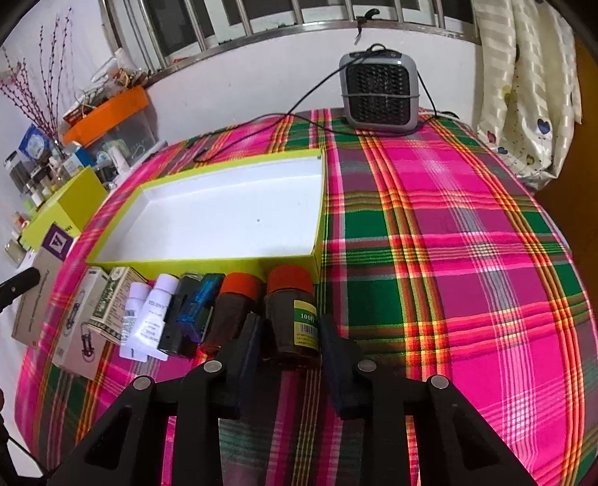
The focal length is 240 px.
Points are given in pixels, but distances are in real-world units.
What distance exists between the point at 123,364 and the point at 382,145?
0.40 meters

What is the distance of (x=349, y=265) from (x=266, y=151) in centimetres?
25.0

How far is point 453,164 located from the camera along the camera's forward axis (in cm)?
25.1

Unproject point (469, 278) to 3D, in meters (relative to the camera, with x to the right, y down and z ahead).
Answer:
(0.131, 0.025, 0.149)

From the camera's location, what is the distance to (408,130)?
1.046 feet

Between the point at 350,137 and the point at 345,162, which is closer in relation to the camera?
the point at 345,162

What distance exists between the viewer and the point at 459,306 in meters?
0.14

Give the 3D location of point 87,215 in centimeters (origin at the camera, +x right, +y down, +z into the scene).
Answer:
(-46.2, -7.0, 37.5)

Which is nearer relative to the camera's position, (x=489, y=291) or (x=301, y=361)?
(x=301, y=361)

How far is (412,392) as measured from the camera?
0.206 ft

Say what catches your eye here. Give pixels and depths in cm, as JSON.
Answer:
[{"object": "red-capped brown bottle", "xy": [292, 313], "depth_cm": 11.5}]

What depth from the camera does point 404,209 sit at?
21.0 cm

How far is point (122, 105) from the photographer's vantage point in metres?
0.43

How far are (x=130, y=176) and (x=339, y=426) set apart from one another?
0.65 m

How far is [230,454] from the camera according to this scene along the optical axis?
9.9cm

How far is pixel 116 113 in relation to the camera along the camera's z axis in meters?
0.42

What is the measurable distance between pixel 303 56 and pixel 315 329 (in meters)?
0.68

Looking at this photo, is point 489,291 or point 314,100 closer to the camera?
point 489,291
